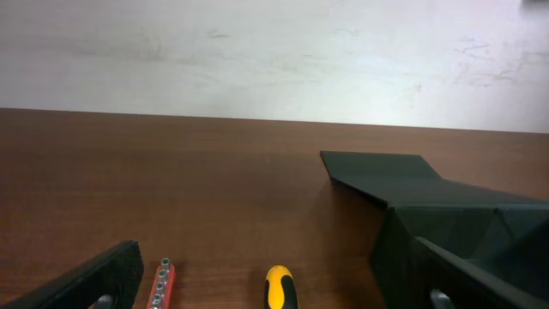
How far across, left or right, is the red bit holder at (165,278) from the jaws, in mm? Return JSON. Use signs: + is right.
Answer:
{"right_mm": -100}
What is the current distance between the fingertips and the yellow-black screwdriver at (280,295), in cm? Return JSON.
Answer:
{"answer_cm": 16.3}
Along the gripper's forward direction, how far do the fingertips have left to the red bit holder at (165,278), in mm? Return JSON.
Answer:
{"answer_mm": 105}
